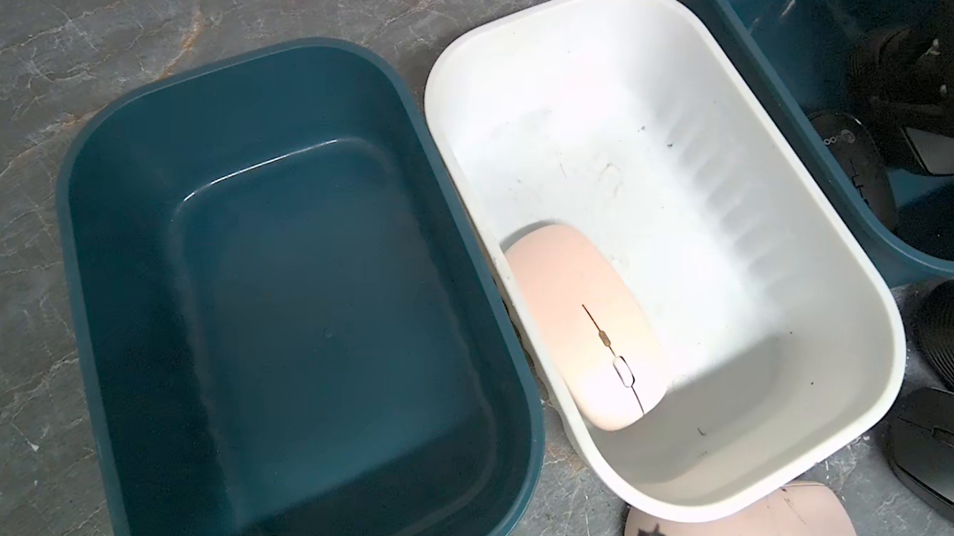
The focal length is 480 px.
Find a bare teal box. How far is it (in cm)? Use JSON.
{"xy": [221, 76], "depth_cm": 24.1}
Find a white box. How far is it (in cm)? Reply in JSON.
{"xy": [548, 18], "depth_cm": 26.4}
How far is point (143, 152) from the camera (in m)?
0.25
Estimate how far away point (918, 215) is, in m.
0.30
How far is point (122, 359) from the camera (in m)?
0.21
